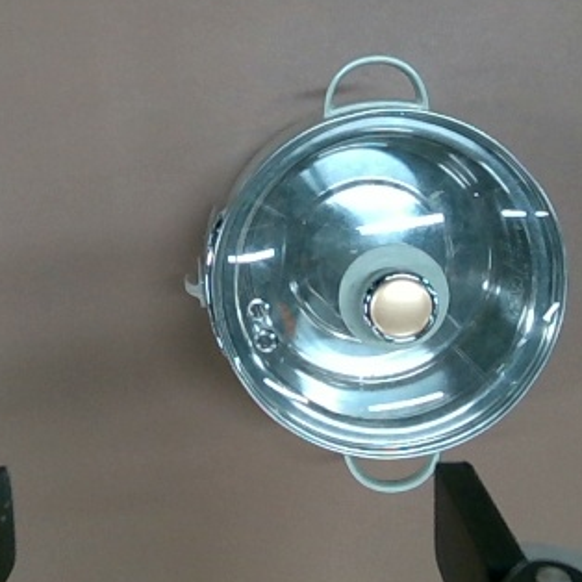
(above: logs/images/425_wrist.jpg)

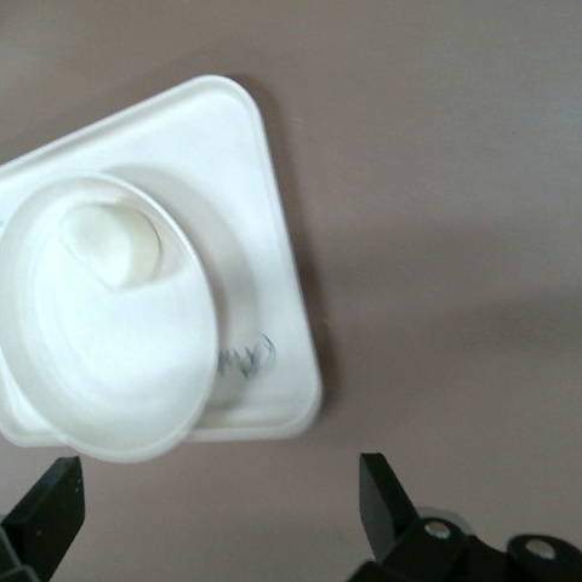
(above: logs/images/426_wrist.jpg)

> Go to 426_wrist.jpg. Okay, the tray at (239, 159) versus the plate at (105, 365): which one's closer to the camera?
Going with the tray.
